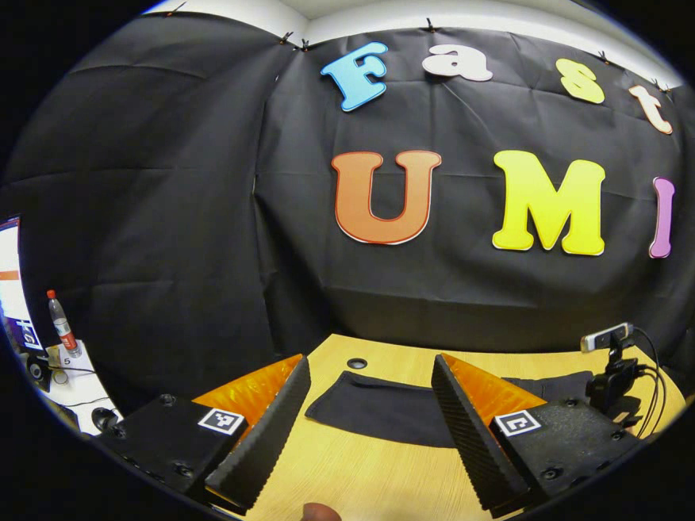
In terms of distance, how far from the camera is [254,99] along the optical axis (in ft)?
2.36

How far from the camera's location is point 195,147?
0.64 metres

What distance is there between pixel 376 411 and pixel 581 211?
77.0 centimetres

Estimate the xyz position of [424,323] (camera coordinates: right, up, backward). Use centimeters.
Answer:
(21.7, -20.7, -68.9)

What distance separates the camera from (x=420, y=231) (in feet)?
2.13

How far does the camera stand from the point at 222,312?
80.2 centimetres

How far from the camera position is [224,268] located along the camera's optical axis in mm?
792

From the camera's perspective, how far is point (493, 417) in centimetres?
6.3

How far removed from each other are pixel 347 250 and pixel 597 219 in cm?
74.4

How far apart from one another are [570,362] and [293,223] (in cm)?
102.3

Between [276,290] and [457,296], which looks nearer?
[457,296]

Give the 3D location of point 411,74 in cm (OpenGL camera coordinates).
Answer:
(18.5, 70.7, -61.0)

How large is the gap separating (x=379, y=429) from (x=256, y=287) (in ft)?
2.10

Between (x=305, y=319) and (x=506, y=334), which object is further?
(x=305, y=319)

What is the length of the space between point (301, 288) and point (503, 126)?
0.85 m

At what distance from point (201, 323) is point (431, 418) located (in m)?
0.77

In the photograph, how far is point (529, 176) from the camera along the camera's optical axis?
0.50m

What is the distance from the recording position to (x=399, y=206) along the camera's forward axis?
26.35 inches

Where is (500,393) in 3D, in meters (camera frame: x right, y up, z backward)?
(0.065, -0.068, -0.083)

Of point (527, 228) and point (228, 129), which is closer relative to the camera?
point (527, 228)

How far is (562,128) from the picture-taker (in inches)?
16.86
